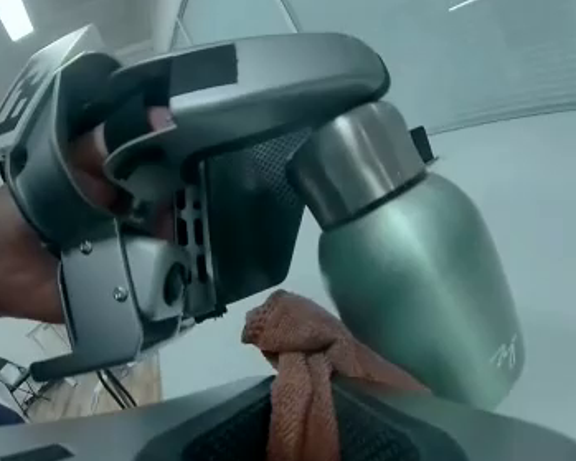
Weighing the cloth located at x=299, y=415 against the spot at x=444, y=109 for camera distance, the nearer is the cloth located at x=299, y=415.
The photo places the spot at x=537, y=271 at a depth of 132 mm.
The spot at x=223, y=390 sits 66 mm from the camera.
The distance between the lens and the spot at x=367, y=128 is 97 mm.
